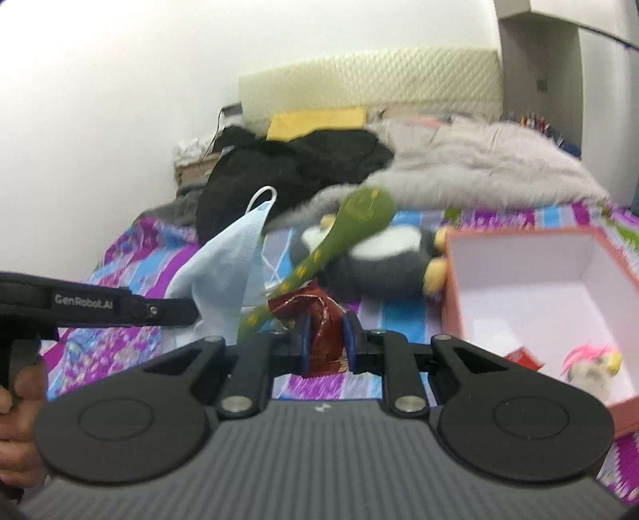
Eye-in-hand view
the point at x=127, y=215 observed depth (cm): 147.5
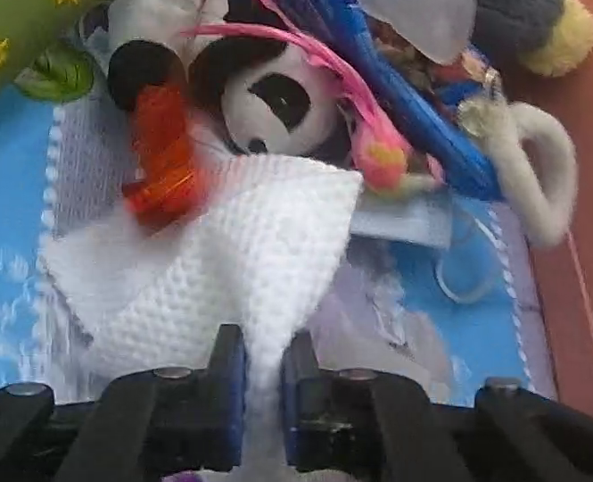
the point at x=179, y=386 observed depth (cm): 10.5
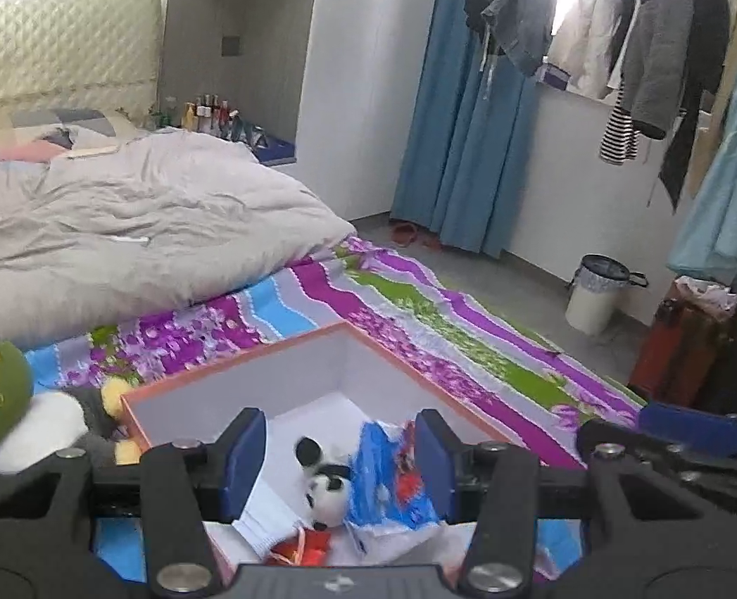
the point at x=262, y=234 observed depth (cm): 103.5
